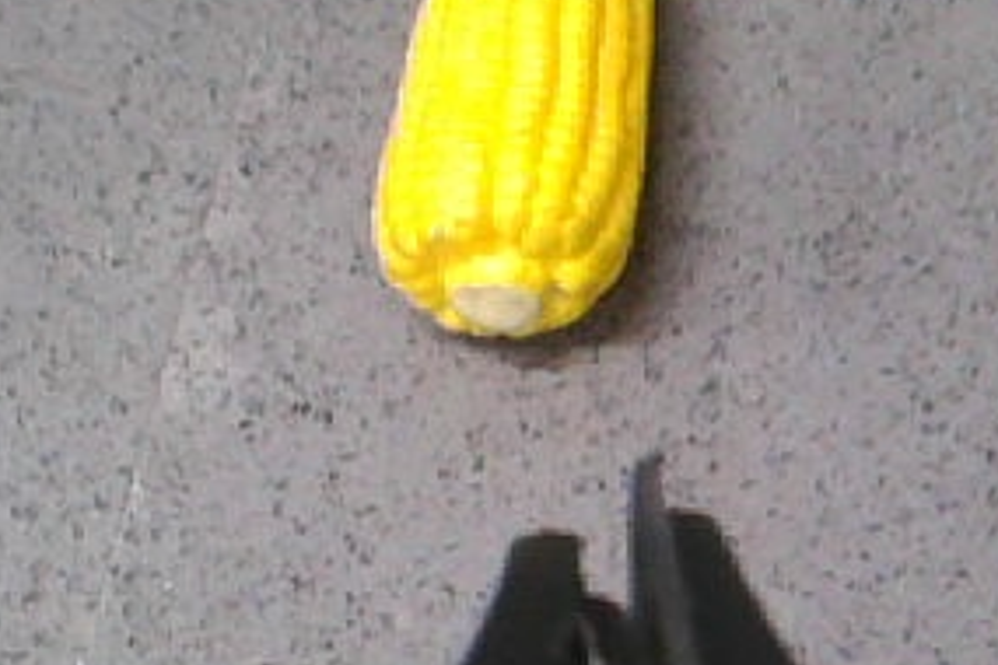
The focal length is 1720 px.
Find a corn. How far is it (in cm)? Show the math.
Location: (516, 138)
Edge pixels: (421, 11), (649, 51)
Size in the image = sqrt((649 - 421)**2 + (51 - 11)**2) = 231 px
Real size ~ 4.7 cm
Distance = focal length * real size / size in the image = 1720 * 4.7 / 231 = 35.0 cm
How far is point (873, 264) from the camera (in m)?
0.35
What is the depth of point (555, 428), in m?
0.33
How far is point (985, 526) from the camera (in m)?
0.31
